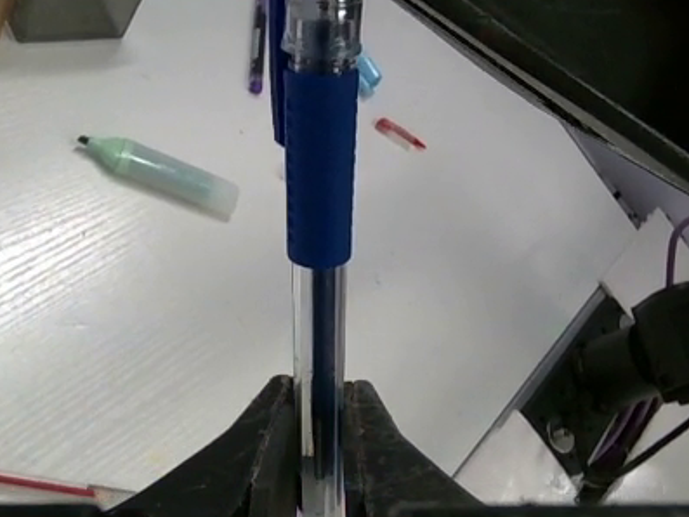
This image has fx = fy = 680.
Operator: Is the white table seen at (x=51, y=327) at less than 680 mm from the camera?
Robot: Yep
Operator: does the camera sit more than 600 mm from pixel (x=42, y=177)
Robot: Nope
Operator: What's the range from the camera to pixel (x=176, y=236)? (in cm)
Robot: 42.8 cm
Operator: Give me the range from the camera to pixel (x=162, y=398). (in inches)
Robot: 14.9 in
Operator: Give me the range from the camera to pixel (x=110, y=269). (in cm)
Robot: 39.4 cm
